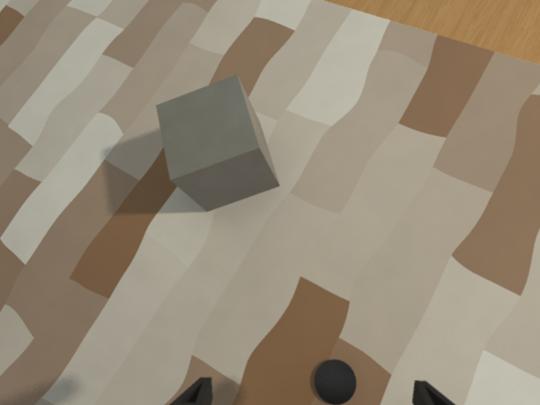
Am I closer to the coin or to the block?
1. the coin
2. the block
1.
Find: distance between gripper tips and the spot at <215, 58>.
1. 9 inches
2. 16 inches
1.
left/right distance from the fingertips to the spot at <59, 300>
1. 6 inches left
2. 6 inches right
1.
